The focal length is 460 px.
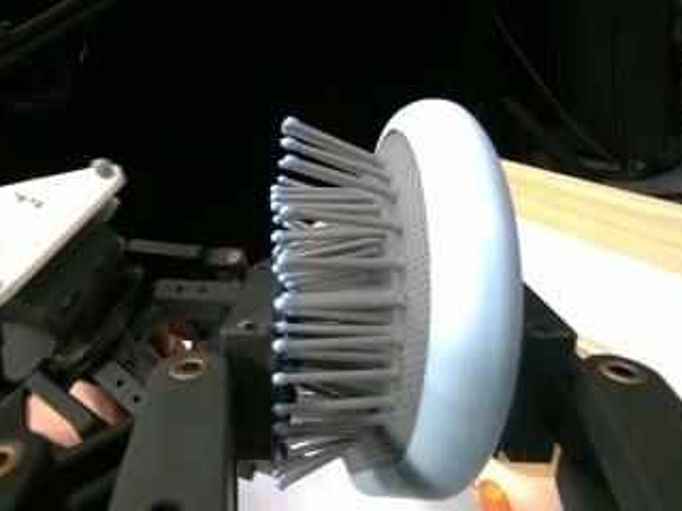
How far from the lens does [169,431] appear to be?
0.06 m

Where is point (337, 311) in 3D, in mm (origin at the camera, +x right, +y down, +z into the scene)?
(-1, 10, 82)

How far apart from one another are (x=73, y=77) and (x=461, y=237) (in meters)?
1.04

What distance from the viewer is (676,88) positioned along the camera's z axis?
1215 millimetres

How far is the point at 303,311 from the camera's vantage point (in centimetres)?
8.1

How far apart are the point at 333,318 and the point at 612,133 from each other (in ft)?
4.92

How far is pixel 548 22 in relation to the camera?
1.22 metres

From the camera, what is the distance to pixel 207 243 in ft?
3.77

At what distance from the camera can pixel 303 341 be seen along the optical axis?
0.259 ft

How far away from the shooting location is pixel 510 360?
2.72 inches

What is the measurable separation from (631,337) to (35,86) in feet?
3.33

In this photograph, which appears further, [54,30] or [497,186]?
[54,30]

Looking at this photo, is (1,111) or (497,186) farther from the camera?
(1,111)

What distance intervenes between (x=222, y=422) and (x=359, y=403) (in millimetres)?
27

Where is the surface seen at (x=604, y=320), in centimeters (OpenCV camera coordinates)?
(20.3, 5.0, 36.1)

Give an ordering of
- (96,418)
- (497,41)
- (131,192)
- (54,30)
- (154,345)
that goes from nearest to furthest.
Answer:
(96,418), (154,345), (54,30), (131,192), (497,41)

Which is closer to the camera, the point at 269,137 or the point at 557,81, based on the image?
the point at 269,137

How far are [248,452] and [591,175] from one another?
1.55m

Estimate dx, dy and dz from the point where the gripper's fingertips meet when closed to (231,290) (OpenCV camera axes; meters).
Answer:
(-0.055, 0.009, 0.094)

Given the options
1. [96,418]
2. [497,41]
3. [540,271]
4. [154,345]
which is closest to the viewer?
[96,418]

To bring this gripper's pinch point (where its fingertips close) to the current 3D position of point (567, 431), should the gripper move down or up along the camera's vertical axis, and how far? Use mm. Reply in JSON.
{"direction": "down", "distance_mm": 22}

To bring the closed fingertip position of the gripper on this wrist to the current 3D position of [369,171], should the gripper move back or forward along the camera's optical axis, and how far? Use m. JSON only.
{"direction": "back", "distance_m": 0.021}

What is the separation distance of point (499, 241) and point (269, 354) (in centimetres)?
4.1

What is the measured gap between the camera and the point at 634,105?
123.3 centimetres

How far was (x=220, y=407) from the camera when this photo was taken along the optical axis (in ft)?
0.21

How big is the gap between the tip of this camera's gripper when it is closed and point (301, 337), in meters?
0.04

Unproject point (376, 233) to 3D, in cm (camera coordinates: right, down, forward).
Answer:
(0.6, -0.4, 8.6)
